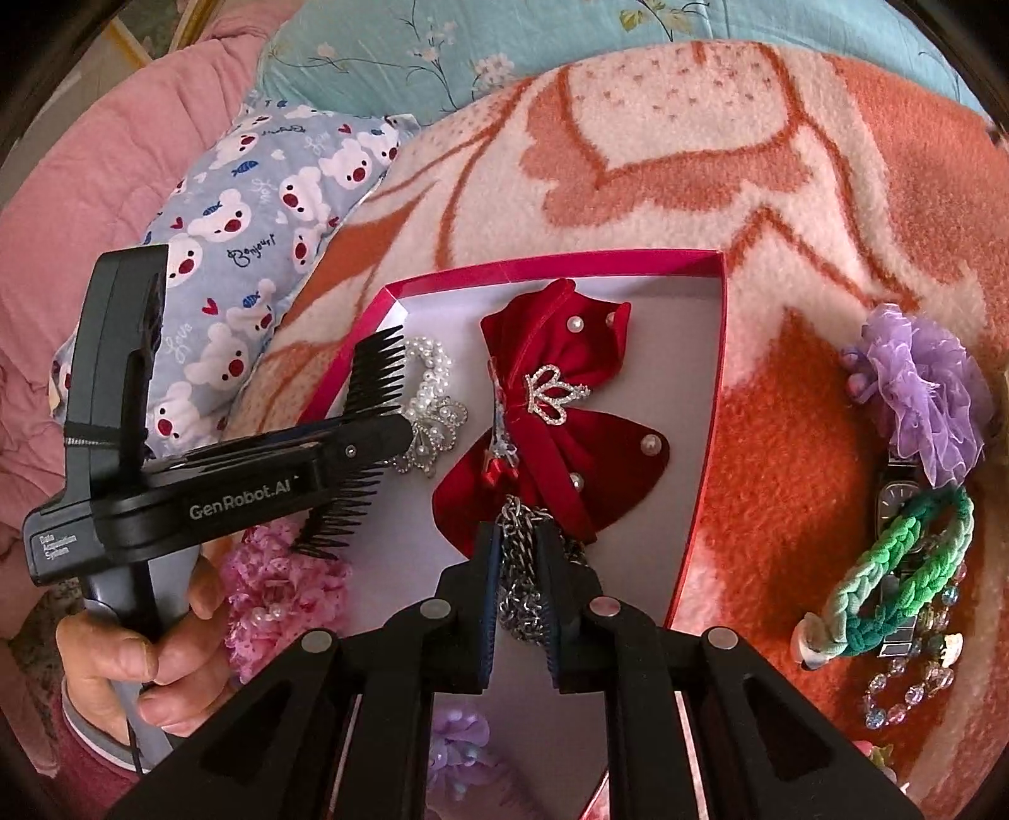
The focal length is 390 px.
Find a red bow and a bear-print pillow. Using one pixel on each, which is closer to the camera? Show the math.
Red bow: at (562, 328), depth: about 16.8 cm
Bear-print pillow: at (243, 229), depth: about 29.7 cm
Depths: 16.8 < 29.7
Closer to the camera: red bow
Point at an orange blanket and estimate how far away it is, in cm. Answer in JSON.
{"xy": [646, 166], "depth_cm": 20.8}
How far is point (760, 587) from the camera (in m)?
0.102
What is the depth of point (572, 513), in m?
0.126
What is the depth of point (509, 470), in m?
0.137
